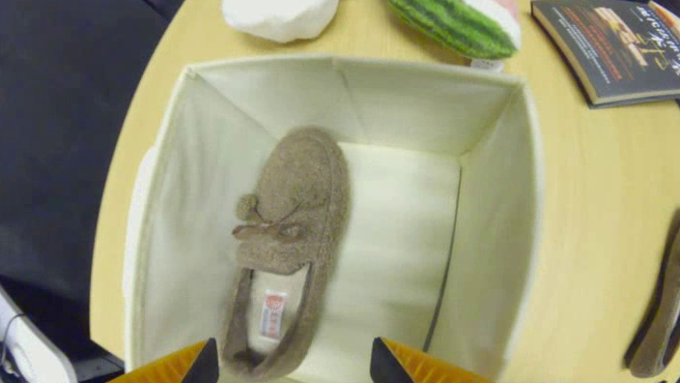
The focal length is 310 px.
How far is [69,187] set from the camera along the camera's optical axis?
0.608 meters

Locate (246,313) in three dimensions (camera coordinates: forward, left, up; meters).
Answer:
(0.257, 0.084, -0.129)

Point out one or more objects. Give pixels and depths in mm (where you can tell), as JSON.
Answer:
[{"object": "cream fabric storage box", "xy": [496, 185], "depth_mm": 172}, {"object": "round wooden table", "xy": [603, 242]}]

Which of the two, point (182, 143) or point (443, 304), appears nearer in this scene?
point (182, 143)

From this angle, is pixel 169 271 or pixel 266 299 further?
pixel 266 299

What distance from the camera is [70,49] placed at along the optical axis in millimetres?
453

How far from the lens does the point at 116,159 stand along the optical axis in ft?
1.210

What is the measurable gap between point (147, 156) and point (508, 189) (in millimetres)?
403

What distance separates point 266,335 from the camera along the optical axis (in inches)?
9.95

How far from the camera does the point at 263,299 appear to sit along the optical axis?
26.3cm

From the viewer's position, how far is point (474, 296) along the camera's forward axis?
0.171 metres

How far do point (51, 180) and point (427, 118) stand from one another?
0.884 m

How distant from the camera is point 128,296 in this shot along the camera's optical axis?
134mm

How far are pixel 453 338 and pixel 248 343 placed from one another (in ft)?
0.609

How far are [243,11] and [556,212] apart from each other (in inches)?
16.04

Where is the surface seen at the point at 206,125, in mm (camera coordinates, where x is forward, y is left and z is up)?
(188, 86, 51)

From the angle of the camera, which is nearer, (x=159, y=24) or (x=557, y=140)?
(x=557, y=140)

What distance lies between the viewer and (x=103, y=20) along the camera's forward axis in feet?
1.604
